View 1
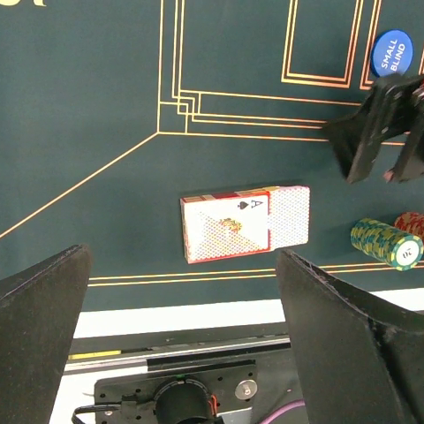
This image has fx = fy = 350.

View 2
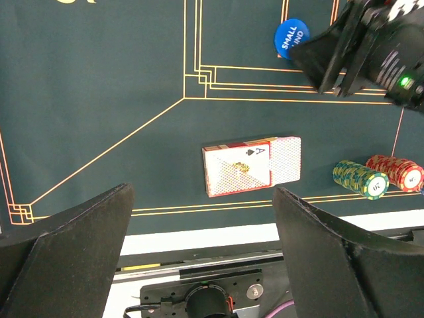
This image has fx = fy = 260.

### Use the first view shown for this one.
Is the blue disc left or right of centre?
right

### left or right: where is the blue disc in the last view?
right

